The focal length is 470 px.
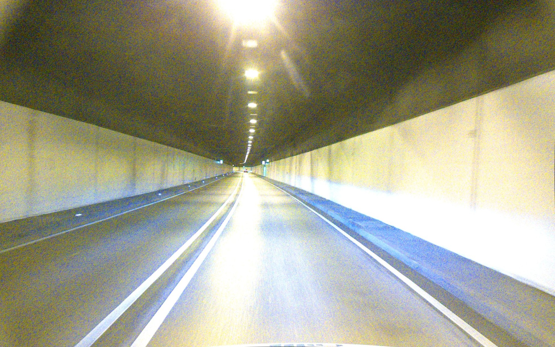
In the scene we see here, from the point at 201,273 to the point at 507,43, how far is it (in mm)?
5588

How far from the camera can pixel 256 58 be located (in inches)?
589

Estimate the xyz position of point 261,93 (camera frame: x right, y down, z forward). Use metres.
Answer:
(-0.98, -3.45, 21.85)

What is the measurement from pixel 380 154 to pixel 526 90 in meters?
7.60

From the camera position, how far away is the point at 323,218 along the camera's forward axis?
590 inches

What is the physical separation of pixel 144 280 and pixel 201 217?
8.36 metres

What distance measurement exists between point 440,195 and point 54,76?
10.9m

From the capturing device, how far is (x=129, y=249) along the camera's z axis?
8905 mm

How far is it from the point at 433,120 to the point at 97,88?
12.2 meters

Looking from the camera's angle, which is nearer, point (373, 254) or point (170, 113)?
point (373, 254)

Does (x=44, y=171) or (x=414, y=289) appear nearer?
(x=414, y=289)

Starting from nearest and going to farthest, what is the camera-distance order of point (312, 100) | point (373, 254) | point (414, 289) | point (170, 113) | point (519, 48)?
1. point (414, 289)
2. point (519, 48)
3. point (373, 254)
4. point (312, 100)
5. point (170, 113)

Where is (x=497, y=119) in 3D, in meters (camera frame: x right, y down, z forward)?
(3.30, -0.75, 7.14)

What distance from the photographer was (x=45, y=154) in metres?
12.9

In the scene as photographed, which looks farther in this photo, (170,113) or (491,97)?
(170,113)

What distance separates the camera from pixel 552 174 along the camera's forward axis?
575cm

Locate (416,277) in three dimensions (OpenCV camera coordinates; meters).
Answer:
(1.96, 1.49, 6.82)

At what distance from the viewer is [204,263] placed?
770 centimetres

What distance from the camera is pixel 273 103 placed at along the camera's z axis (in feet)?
82.5

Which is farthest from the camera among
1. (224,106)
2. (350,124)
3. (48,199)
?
(224,106)

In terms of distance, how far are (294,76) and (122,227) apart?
28.6 ft

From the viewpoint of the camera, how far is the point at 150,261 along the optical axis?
774 centimetres

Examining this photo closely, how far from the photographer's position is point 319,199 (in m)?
22.1
